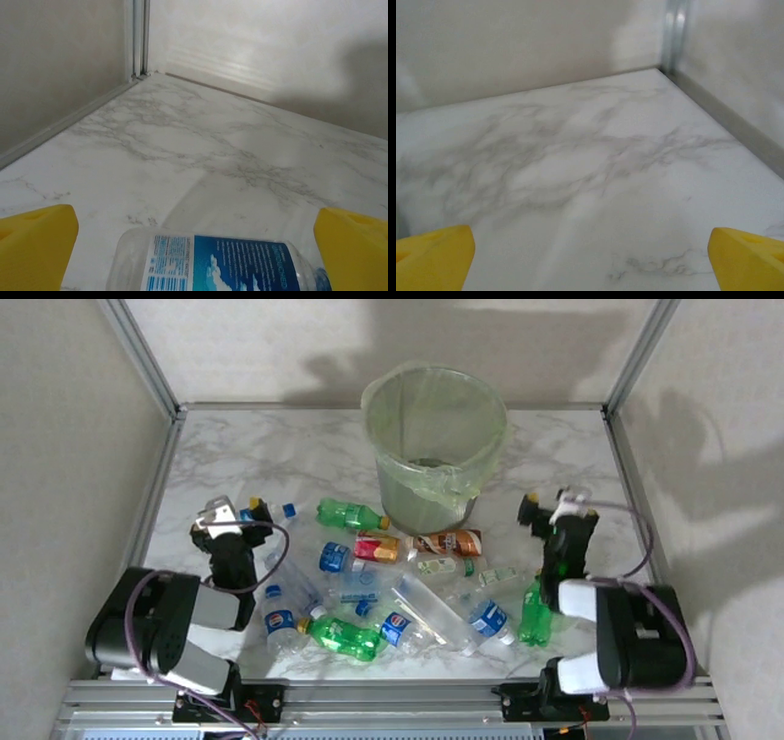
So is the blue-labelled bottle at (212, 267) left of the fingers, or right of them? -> right
